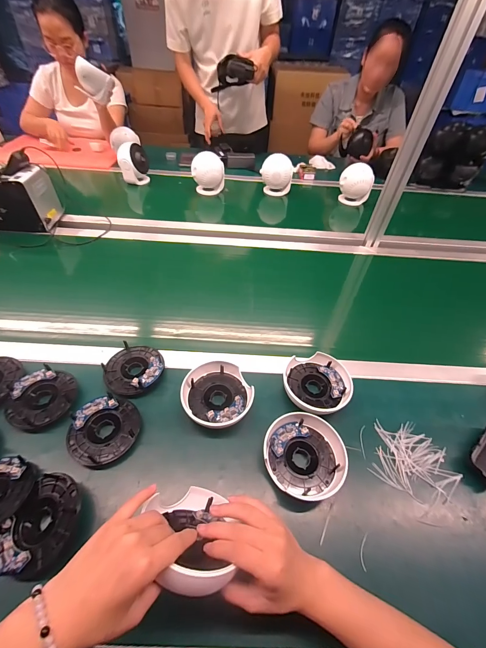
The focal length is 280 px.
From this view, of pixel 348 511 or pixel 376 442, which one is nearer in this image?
pixel 348 511

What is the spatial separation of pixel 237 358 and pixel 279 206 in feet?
2.680

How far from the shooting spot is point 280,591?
263 mm

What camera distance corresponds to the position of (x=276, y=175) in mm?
1052

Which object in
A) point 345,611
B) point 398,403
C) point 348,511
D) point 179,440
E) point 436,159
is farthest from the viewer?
point 436,159

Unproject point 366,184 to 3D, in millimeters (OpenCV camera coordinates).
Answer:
(456, -516, 1036)

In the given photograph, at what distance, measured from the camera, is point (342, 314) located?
1111 millimetres

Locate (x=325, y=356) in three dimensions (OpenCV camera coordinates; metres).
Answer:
(0.153, 0.060, 0.520)

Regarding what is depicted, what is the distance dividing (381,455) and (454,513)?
0.111 metres

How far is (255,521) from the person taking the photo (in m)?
0.290

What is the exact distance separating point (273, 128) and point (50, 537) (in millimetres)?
2839

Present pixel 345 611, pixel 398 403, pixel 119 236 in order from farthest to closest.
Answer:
pixel 119 236 > pixel 398 403 > pixel 345 611

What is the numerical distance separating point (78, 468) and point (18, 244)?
0.740 m

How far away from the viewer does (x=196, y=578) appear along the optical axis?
0.253 metres

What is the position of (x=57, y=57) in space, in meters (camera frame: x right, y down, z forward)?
(-0.800, -1.152, 1.211)

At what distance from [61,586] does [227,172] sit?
1.421 meters

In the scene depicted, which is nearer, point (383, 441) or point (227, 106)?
point (383, 441)

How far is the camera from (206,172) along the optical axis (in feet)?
3.411

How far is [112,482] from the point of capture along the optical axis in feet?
1.309

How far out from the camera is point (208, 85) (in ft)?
4.282

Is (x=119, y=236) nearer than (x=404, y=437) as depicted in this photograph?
No

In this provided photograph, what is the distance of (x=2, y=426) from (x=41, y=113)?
1702 mm

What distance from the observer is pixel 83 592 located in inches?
8.38
